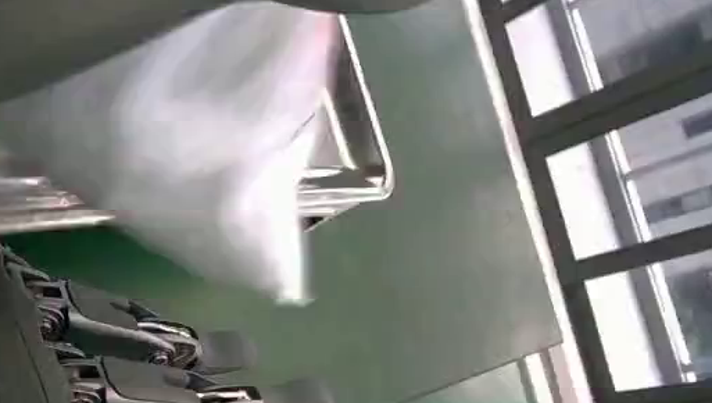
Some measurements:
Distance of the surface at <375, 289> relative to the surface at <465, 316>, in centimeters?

12.9 centimeters

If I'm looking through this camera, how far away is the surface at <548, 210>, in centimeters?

282.5 centimeters

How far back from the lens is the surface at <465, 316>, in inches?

20.8 inches

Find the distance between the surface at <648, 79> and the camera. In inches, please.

102.4 inches

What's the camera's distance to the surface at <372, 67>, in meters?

0.528 meters

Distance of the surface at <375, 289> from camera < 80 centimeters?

yes

